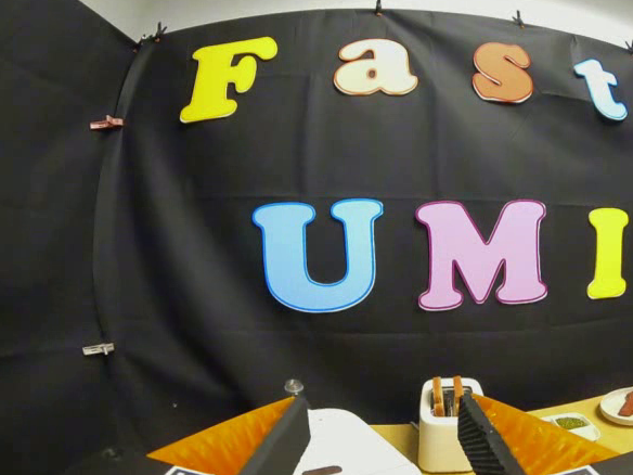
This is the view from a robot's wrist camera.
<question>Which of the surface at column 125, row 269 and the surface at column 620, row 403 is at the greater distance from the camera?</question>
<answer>The surface at column 125, row 269.</answer>
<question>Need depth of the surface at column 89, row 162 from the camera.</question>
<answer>86.9 cm.</answer>
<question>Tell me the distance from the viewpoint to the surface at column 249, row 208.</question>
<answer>88.7 cm.</answer>
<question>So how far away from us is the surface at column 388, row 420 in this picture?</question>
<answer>79.9 cm.</answer>
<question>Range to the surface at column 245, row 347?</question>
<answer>86.5 cm.</answer>
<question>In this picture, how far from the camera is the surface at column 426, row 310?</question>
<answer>80.0 cm.</answer>
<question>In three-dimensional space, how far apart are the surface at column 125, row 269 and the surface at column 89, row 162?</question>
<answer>38.1 cm.</answer>
